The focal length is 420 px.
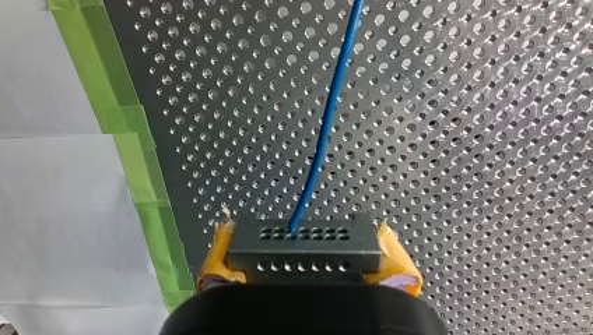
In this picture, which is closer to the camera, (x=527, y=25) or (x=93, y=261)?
(x=527, y=25)

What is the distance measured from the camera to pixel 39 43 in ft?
1.29

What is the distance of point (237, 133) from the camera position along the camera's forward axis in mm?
416

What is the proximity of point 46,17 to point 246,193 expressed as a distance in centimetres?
24.5

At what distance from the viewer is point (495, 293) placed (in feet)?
1.58

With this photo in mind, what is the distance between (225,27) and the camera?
370 millimetres

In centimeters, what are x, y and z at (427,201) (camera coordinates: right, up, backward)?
(13.3, -2.3, -43.3)

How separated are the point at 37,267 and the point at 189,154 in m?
0.28

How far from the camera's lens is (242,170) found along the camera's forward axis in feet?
1.43

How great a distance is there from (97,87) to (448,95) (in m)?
0.33

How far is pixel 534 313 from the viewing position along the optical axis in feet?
1.60

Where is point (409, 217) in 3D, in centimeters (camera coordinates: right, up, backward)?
(11.7, -4.0, -44.3)

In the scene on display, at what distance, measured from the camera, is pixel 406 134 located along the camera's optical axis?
15.82 inches

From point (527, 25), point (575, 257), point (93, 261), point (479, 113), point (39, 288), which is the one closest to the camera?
point (527, 25)

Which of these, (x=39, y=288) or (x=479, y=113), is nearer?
(x=479, y=113)

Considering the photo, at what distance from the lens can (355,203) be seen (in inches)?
17.36

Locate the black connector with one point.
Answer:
(305,247)

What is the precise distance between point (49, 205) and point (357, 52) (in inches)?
15.06

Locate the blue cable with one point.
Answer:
(325,117)
